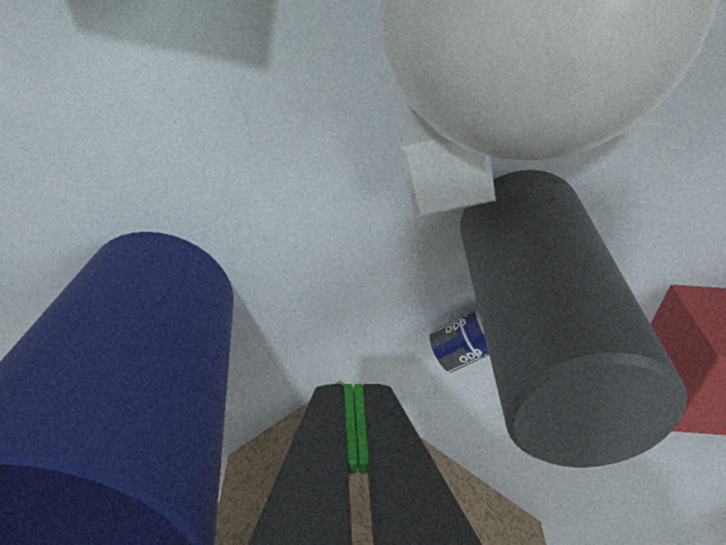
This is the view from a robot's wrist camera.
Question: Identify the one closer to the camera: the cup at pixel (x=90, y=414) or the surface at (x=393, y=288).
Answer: The cup at pixel (x=90, y=414), it seems.

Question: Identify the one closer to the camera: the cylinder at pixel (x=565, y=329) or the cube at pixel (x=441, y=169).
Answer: The cylinder, it seems.

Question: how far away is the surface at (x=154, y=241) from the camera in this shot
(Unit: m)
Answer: Looks like 0.169 metres.

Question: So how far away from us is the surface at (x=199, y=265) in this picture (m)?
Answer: The camera is 0.171 metres from the surface at (x=199, y=265).

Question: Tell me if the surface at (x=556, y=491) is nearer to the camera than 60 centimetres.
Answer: yes

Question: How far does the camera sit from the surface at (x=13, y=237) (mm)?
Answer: Maybe 175 millimetres.

